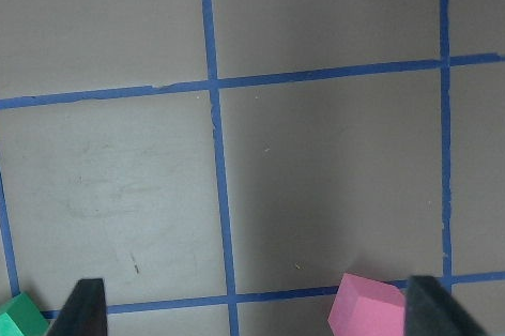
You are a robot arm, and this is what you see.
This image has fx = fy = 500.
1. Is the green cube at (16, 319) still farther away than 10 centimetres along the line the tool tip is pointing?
Yes
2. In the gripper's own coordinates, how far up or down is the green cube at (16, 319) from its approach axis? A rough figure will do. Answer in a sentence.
The gripper should go 19 centimetres down.
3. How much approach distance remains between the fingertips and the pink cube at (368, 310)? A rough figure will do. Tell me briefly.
Something like 31 centimetres.
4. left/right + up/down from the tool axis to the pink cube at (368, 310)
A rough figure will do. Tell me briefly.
About 13 centimetres right and 17 centimetres down.
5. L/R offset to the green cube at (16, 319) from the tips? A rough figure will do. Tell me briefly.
Looks like 23 centimetres left.
